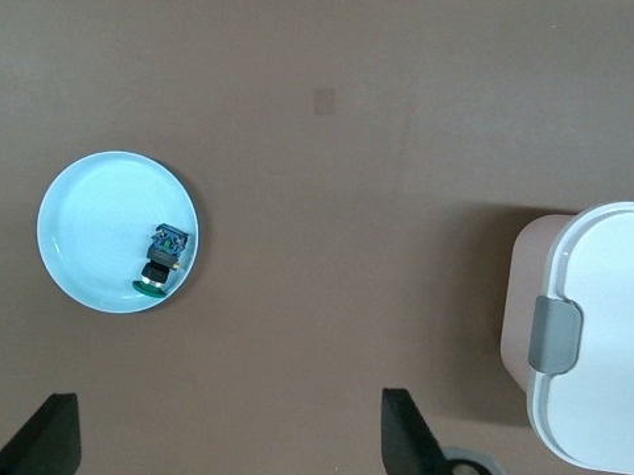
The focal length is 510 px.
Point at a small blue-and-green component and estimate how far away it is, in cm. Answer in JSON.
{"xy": [164, 256], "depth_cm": 56.6}
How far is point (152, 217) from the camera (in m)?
0.59
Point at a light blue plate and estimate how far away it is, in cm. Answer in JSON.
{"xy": [90, 228], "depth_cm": 59.7}
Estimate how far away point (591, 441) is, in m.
0.45
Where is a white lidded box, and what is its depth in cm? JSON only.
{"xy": [617, 346], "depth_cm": 43.6}
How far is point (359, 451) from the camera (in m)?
0.61
